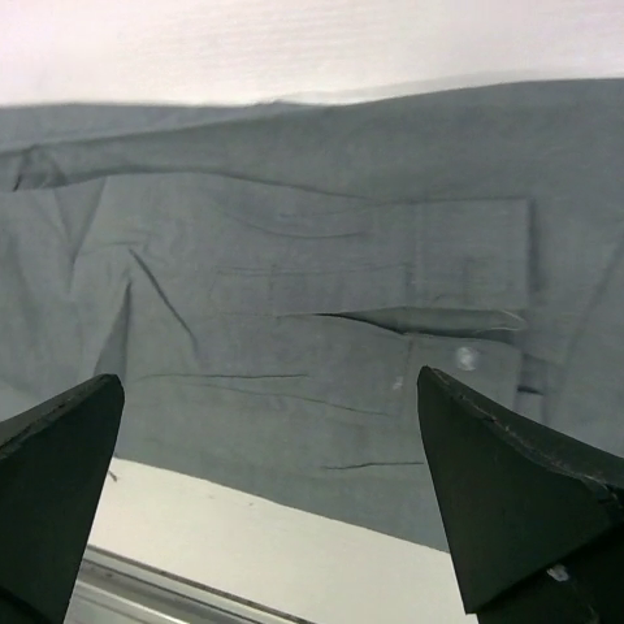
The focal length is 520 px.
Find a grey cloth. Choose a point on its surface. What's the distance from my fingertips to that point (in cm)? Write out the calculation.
Where the fingertips would meet: pixel (267, 382), depth: about 14.9 cm
Grey cloth: pixel (267, 265), depth: about 28.0 cm
Forward = object depth - fingertip depth = 28.0 - 14.9 = 13.1 cm
Right of the fingertips: about -0.5 cm
Down from the fingertips: about -4.6 cm
Distance = sqrt(forward^2 + right^2 + down^2) = sqrt(13.1^2 + (-0.5)^2 + (-4.6)^2) = 13.9 cm
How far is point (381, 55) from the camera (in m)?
0.233
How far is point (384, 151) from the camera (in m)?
0.241
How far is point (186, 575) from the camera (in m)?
0.371
